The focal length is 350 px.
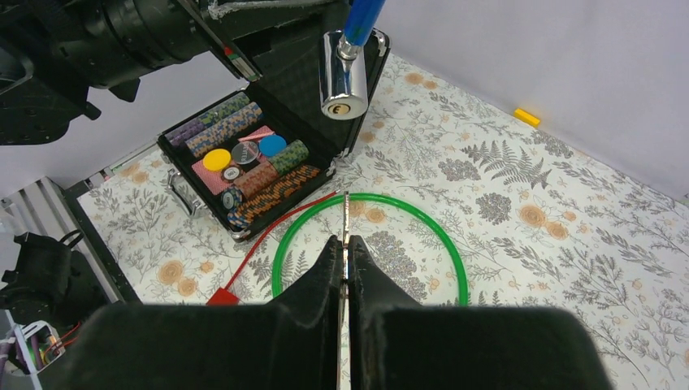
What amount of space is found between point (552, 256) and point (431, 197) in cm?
19.9

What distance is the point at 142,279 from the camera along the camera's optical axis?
21.05 inches

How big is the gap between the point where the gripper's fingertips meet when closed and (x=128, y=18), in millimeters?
199

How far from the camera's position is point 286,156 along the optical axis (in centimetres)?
60.1

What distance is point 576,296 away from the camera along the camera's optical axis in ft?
1.589

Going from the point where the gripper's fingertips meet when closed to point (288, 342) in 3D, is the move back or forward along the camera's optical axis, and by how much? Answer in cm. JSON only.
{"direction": "back", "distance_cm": 11.5}

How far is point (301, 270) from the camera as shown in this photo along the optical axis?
53.0 centimetres

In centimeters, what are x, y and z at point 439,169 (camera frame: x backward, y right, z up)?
(-62.3, 16.3, 5.2)

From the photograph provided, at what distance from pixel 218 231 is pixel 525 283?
18.71 inches

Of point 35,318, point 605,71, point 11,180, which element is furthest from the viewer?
point 11,180

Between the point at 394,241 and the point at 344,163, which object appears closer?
the point at 394,241

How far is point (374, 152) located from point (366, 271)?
0.567 meters

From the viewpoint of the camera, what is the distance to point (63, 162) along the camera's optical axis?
67.5cm

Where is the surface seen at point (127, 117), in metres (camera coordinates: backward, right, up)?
(-0.710, -0.448, 0.166)

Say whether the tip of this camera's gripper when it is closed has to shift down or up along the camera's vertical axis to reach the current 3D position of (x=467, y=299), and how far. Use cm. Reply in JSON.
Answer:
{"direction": "down", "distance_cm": 12.0}

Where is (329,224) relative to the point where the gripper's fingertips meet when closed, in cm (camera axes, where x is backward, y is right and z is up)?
(-42.2, -2.9, -2.3)

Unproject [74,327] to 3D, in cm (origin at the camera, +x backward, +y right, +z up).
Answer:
(-48.3, -38.0, -17.9)

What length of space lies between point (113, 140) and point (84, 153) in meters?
0.056

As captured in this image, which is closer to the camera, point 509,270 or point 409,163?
point 509,270

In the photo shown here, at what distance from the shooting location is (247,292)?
1.684 ft

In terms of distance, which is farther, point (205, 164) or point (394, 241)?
point (205, 164)

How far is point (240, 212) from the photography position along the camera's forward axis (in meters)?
0.550

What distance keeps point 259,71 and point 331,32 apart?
0.072 metres

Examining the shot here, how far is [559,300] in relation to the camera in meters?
0.483

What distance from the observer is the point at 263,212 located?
0.554m

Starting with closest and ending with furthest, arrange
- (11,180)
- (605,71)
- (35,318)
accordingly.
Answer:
1. (35,318)
2. (605,71)
3. (11,180)

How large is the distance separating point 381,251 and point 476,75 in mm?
428
